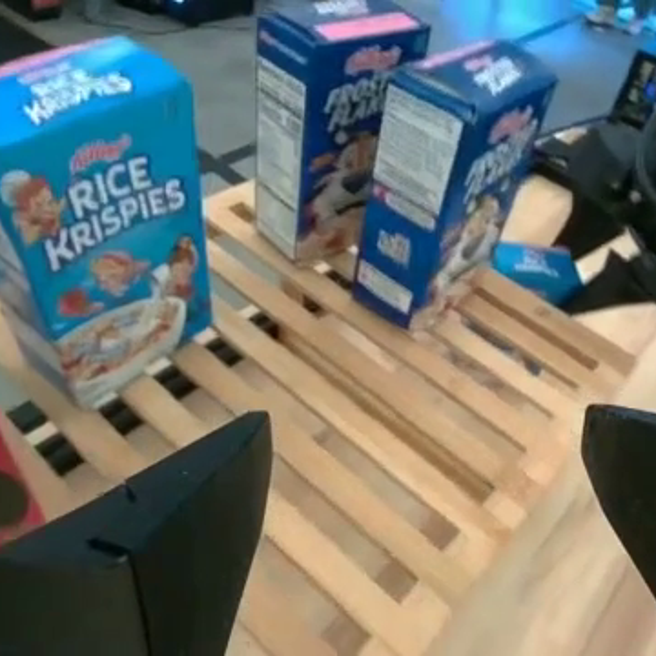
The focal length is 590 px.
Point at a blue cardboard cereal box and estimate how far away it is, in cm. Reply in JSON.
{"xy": [469, 97], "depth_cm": 21.8}
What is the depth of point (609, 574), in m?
0.42
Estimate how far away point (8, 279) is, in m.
0.20
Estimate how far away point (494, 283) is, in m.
0.36
